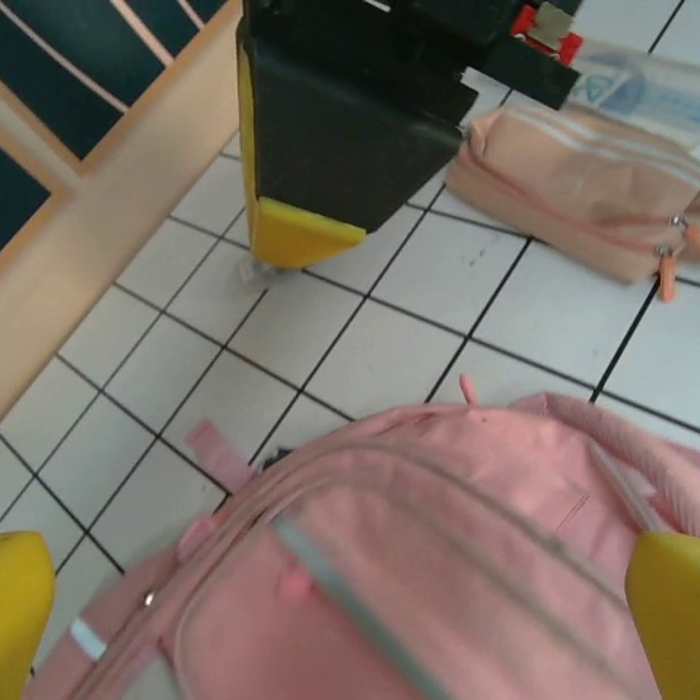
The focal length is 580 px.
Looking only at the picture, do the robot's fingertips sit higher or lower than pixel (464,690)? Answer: higher
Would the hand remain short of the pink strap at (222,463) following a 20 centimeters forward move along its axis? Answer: yes
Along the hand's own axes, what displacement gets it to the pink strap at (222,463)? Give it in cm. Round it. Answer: left 9 centimeters, down 22 centimeters, forward 31 centimeters
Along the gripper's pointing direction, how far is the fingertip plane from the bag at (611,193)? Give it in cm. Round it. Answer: 37 centimeters
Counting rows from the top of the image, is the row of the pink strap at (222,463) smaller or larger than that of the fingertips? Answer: smaller
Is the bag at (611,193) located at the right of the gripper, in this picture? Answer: yes
